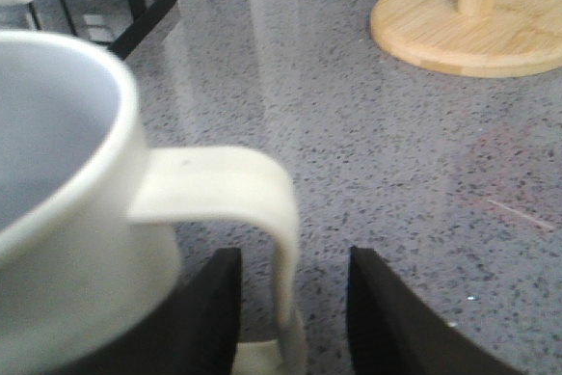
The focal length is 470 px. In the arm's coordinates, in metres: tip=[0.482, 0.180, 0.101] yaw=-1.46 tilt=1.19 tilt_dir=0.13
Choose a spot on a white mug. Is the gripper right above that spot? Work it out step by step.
White mug: at (85, 202)
Spot straight below the gripper: (304, 298)
Error right in the image ~ -0.029 m
Error up in the image ~ -0.016 m (measured parallel to the ground, though from here the point appears above the landing spot)
Image right, in the arm's axes = (cos(yaw), sin(yaw)) = (cos(-1.46), sin(-1.46)) = (0.111, -0.994)
Image up, in the arm's axes = (-sin(yaw), cos(yaw)) = (0.994, 0.111)
Move = error right * image right + error up * image up = -0.029 * (0.111, -0.994) + (-0.016) * (0.994, 0.111) = (-0.019, 0.027) m
New position = tip + move = (0.482, 0.180) + (-0.019, 0.027) = (0.463, 0.207) m
Distance to move = sqrt((-0.019)**2 + 0.027**2) = 0.033 m
Lined up (within 0.02 m)? 0.033 >= 0.02, so no
